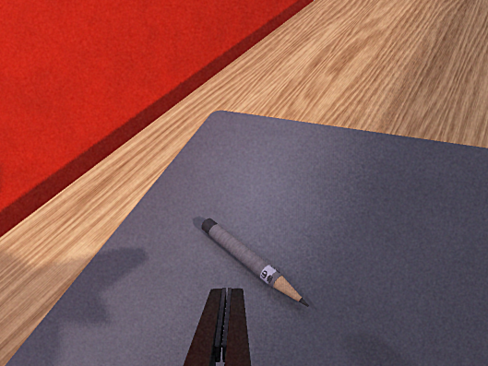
### Does the end effector need a leftward or rightward shift to align with the spot at pixel (359,143)?
Right.

### How far left or right should I steer the arm to line up with the spot at pixel (245,218)?
0.4 inches to the right.

### Give the straight-line distance between the spot at pixel (79,306) and the tool tip.
5.8 inches.

### Am I, at my fingertips, closer than 4.6 inches to the marker @ (250,259)? (yes/no)
Yes.

### So how far away from us is the spot at pixel (245,218) in this picture?
11.2 inches.

### Going 10 inches along the direction the fingers point: short of the spot at pixel (359,143) still? (yes/no)
No.

